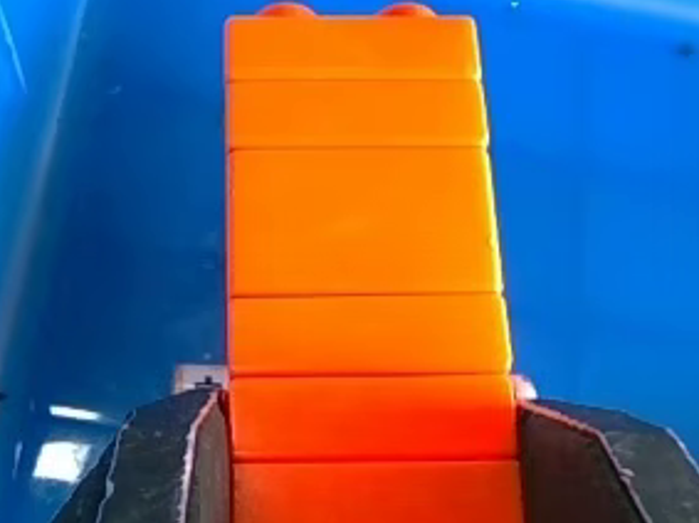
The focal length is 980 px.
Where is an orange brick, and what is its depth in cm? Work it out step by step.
Pixel: (349, 334)
Opposite edges: (230, 336), (507, 333)
Apparent size = √((507 - 230)² + (336 - 333)²) = 277 px
True size ≈ 3.0 cm
Distance = focal length × true size / apparent size = 980 × 3.0 / 277 = 10.6 cm
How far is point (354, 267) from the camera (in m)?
0.107
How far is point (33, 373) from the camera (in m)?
0.114
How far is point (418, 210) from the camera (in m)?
0.110
